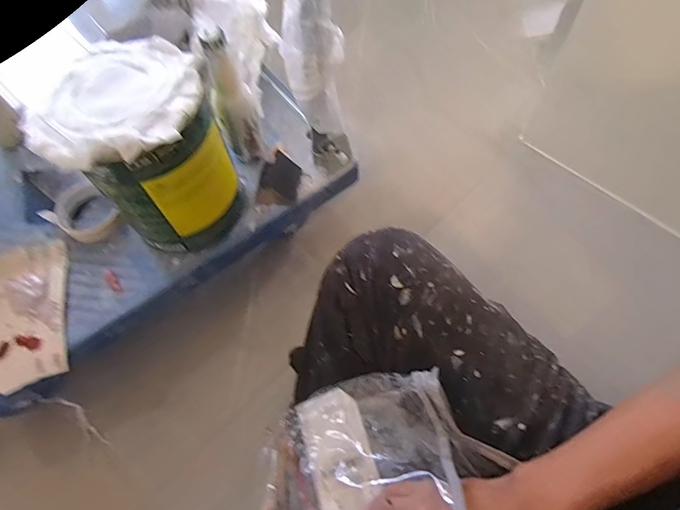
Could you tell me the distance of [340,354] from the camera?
48.2cm

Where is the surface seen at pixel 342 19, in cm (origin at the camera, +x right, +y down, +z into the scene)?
(0.6, -56.9, 103.1)

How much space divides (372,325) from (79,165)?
1.078ft

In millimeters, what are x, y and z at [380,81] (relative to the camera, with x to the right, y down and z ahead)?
(86, -372, 916)

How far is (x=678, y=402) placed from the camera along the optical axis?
1.114ft

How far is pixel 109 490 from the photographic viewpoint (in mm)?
606

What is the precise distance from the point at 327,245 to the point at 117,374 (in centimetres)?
39.8

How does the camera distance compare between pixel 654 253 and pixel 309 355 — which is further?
pixel 654 253

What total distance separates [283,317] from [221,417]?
0.193 metres

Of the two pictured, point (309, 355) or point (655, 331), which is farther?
point (655, 331)

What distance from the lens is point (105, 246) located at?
58.9 centimetres

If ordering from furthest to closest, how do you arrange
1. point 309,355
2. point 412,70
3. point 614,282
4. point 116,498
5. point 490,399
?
1. point 412,70
2. point 614,282
3. point 116,498
4. point 309,355
5. point 490,399

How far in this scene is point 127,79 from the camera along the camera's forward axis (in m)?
0.446

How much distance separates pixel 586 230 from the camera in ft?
2.426

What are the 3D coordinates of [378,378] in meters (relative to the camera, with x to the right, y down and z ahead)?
(0.040, 0.126, 0.436)

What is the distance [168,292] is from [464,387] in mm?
390

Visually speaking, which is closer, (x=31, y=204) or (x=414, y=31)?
(x=31, y=204)

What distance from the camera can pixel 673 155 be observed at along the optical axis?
700 mm

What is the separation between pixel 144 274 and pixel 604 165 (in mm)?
782

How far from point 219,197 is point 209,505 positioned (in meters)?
0.467

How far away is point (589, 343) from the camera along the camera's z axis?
0.658m

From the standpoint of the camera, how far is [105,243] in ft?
1.939

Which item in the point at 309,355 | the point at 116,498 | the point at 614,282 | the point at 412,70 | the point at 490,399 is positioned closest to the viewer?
the point at 490,399
